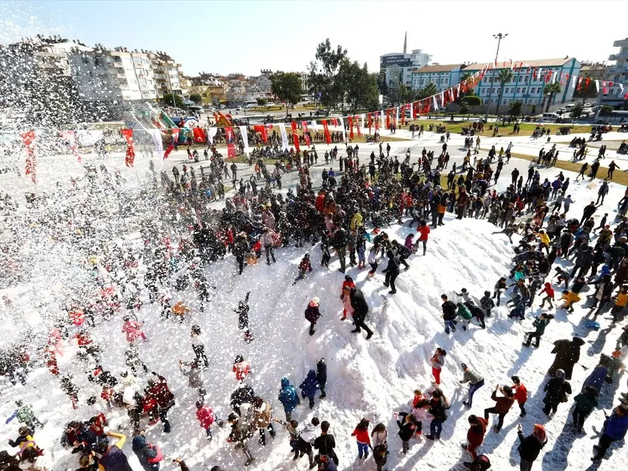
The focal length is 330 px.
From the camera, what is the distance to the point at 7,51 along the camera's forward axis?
4517 cm

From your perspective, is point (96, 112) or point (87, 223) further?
point (96, 112)

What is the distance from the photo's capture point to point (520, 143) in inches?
1439

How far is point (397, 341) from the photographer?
9165mm

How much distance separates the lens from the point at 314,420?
267 inches

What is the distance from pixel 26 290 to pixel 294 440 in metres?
13.7

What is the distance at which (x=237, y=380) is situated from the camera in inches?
361

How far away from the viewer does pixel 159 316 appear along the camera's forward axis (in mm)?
11539

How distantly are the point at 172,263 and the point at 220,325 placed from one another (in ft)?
13.3

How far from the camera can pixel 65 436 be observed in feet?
25.6

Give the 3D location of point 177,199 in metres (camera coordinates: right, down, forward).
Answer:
(-8.30, -2.20, 20.42)

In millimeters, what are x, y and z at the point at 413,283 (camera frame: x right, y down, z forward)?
(3168, 1539, 10574)

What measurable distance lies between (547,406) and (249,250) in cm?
977

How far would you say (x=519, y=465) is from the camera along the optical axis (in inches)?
265

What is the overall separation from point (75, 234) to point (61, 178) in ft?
53.0

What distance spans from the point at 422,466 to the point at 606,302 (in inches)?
341

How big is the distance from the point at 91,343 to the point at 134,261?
4769 millimetres

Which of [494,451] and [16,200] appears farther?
[16,200]

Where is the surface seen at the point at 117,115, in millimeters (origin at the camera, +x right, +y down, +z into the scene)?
(-38170, -23242, 65164)

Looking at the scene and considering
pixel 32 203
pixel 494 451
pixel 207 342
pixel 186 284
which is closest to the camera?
pixel 494 451

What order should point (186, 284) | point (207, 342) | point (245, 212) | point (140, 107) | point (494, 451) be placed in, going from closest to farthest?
point (494, 451)
point (207, 342)
point (186, 284)
point (245, 212)
point (140, 107)

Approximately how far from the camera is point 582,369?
888 cm

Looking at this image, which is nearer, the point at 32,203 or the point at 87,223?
the point at 87,223
